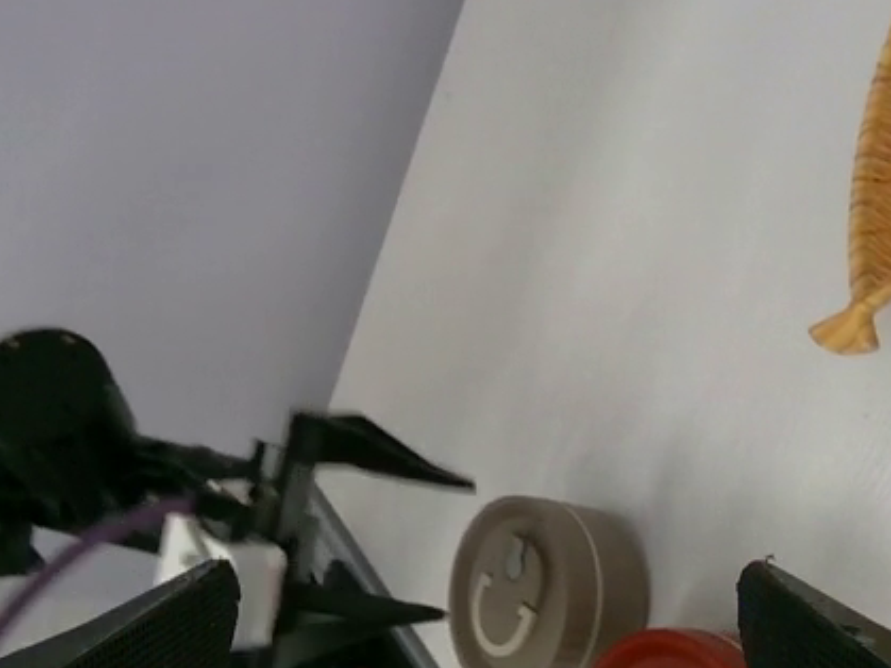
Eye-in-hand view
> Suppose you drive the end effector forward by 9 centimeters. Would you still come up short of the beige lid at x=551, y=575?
Yes
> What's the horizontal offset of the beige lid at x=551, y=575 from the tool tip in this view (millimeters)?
Right by 31 millimeters
